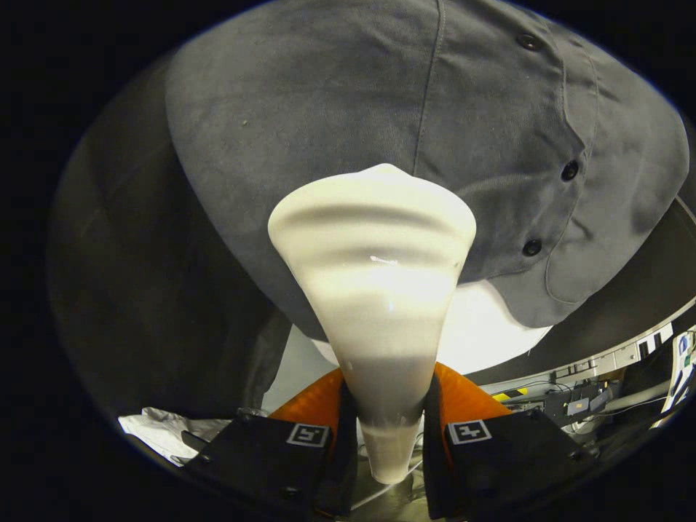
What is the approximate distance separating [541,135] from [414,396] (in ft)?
0.488

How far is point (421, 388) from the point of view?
93 millimetres

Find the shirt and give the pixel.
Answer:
[325,108]

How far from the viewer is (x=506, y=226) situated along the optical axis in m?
0.106

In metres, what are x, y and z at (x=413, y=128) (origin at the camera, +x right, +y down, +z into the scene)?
(0.023, -0.060, 0.077)

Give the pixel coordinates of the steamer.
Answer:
(373, 290)

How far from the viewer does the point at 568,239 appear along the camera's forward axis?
0.105 m

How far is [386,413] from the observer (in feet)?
0.290

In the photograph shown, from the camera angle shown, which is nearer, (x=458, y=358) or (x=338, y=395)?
(x=338, y=395)

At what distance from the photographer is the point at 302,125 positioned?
0.081 m

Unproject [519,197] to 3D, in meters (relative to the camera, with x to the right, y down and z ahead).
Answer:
(0.082, -0.038, 0.091)

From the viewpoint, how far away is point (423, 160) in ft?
0.283

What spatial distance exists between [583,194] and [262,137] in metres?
0.170

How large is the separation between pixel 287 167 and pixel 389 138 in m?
0.045

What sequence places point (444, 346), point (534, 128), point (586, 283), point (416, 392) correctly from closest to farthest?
point (534, 128)
point (416, 392)
point (586, 283)
point (444, 346)

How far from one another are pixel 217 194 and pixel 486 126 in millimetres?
130

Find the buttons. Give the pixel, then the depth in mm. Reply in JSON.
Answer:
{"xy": [569, 170], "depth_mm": 69}

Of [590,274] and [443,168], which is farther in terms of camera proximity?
[590,274]

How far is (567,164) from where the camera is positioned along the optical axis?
2.64 inches

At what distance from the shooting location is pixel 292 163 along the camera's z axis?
9.4 centimetres
